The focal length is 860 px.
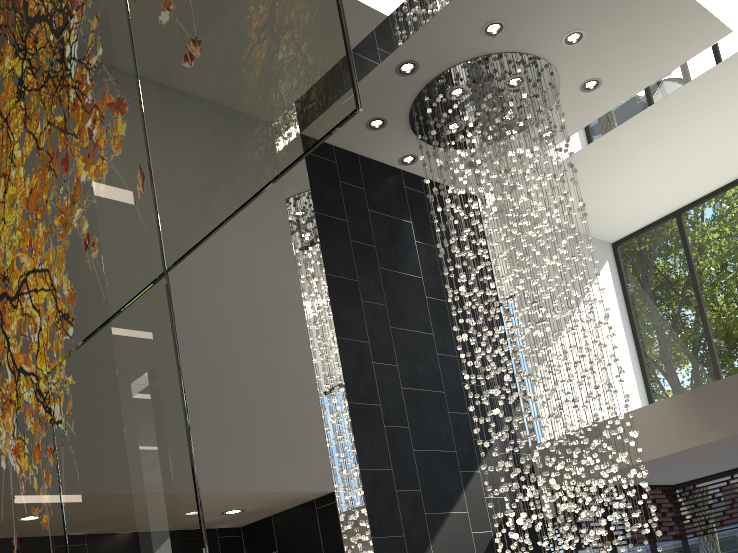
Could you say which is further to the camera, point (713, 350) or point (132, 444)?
point (713, 350)

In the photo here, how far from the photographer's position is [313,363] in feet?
22.5

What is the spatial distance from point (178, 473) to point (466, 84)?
6.75 metres

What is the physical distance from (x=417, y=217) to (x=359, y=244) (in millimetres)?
959

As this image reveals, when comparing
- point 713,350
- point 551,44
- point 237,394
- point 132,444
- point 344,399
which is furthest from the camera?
point 713,350

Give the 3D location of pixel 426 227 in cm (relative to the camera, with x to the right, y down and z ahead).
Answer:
(55, -44, 861)

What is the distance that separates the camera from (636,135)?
890 centimetres

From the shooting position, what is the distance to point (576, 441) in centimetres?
695

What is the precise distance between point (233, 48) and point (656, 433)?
23.7 feet

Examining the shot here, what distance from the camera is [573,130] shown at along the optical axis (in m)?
8.61

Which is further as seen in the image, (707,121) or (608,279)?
(608,279)

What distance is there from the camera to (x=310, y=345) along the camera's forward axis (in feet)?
22.7

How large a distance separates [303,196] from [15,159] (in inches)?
227

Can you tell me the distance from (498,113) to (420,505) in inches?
126

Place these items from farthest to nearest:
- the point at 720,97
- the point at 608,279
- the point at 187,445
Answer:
the point at 608,279
the point at 720,97
the point at 187,445

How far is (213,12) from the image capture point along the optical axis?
1.34 metres

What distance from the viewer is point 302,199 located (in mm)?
7565

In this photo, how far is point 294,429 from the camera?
21.1 feet

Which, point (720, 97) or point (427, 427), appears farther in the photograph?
point (720, 97)

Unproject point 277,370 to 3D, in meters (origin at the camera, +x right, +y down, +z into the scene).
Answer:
(-0.69, 0.70, 6.57)

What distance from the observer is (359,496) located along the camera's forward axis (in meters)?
6.59

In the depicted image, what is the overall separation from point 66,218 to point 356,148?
6698 millimetres

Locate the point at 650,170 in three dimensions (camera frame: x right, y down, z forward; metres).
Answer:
(2.97, -1.08, 9.59)
